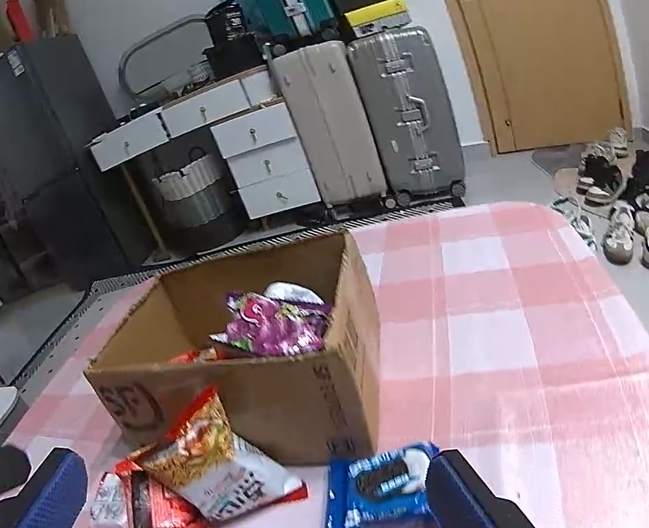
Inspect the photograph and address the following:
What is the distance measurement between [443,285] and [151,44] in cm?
263.1

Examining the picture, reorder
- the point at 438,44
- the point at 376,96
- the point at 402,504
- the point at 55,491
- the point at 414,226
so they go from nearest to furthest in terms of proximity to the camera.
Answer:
the point at 55,491, the point at 402,504, the point at 414,226, the point at 376,96, the point at 438,44

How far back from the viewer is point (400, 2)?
1.92 metres

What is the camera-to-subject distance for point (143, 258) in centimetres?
263.9

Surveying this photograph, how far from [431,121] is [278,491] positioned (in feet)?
6.64

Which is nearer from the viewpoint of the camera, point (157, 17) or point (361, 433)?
point (361, 433)

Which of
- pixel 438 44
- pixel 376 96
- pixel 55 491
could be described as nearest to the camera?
pixel 55 491

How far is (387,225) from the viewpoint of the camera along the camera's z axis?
2.279ft

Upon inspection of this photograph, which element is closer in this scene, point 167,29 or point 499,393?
point 499,393

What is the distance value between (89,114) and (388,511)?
2826 mm

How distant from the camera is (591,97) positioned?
8.217 feet

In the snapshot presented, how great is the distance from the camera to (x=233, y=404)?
29.3 cm

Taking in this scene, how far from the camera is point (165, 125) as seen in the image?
214.3 cm

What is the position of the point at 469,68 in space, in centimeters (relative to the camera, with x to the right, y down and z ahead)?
(98.0, -131.0, 254.5)

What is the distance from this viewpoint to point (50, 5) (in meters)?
2.13

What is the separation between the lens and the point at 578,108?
8.406ft

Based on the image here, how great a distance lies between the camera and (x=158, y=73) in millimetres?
2434

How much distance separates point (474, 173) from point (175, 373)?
250.3cm

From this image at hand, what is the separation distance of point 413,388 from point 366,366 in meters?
0.07

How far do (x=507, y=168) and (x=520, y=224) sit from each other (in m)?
2.13

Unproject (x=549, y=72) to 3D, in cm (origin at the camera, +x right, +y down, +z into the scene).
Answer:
(157.1, -136.2, 248.1)

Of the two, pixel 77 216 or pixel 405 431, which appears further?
pixel 77 216

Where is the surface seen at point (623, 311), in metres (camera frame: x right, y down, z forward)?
(0.310, 0.032, 0.366)
